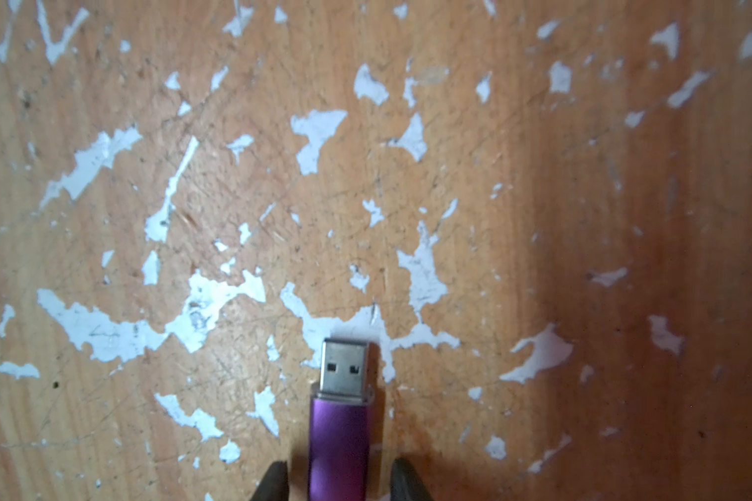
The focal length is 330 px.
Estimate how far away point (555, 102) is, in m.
0.08
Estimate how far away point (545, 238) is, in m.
0.09
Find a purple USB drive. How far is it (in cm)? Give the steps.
Pixel: (342, 395)
Opposite edges: (310, 425), (369, 429)
Size in the image = √((369 − 310)² + (429 − 425)²) = 59 px
True size ≈ 1.6 cm
Depth = focal length × true size / size in the image = 330 × 1.6 / 59 = 8.9 cm
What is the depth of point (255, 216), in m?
0.09
